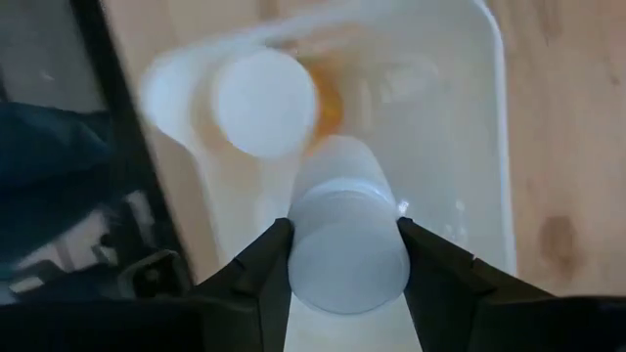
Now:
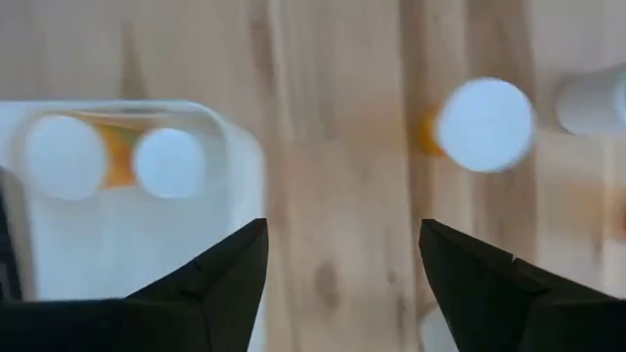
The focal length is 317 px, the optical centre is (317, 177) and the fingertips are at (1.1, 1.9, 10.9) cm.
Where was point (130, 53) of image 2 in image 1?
[267, 6]
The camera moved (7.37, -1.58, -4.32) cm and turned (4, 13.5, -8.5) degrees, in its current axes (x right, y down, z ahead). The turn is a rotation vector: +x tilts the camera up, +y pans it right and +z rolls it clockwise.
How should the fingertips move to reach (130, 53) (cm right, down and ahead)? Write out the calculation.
Match in image 1: (267, 6)
Lens distortion: small
Corrected for the turn = (267, 6) rotated by (-4, -13.5, 8.5) degrees = (215, 14)
Parallax in x = 215 - 130 = 85 px
Pixels from centre = 215 - 317 = -102 px
Depth = (focal length * move right - pixels from centre * move ahead) / parallax = (317 * 7.37 - (-102) * (-4.32)) / 85 = (2336.29 - 440.64) / 85 = 1895.65 / 85 = 22.3 cm
Right of the camera: about -13.3 cm
Down from the camera: about -8.9 cm
Offset = (right, down, depth) - fingertips = (-13.3, -8.9, 22.3) - (1.1, 1.9, 10.9) = (-14.4, -10.8, 11.4) cm
Is that point where the fingertips would close? no
